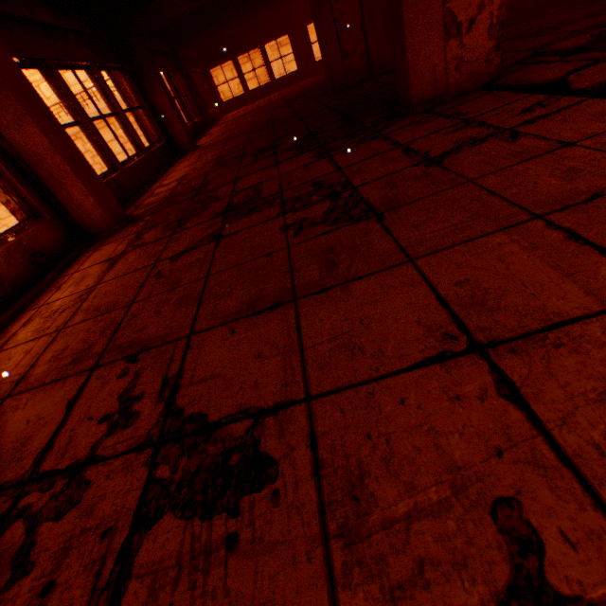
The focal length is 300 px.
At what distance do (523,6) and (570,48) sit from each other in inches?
235

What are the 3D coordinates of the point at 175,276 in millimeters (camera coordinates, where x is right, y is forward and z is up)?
(-896, 2131, 190)

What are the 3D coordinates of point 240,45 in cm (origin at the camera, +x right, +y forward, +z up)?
(-295, 1417, 1202)

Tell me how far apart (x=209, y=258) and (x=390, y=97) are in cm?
409

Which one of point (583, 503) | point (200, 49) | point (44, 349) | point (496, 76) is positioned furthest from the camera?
point (200, 49)

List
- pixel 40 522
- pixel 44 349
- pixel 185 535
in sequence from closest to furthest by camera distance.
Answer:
pixel 185 535, pixel 40 522, pixel 44 349

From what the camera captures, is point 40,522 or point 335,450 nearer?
point 335,450

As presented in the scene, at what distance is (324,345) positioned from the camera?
1155 mm

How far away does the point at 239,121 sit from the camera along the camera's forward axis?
33.2 ft

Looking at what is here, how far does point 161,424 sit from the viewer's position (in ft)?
3.70

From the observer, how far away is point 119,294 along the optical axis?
7.25ft

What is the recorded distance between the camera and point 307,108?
22.1 ft

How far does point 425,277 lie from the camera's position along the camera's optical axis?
4.10 ft

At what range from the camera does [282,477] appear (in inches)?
32.8

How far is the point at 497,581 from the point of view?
22.0 inches

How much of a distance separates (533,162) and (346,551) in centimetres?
203

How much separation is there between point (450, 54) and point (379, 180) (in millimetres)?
1998

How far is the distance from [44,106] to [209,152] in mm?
3625

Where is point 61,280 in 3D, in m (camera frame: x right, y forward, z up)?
(-2.39, 2.99, 0.22)

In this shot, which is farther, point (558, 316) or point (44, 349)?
point (44, 349)

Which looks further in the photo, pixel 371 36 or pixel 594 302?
pixel 371 36

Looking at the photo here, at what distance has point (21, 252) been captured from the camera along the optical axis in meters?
2.95

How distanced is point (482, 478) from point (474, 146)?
2191 mm
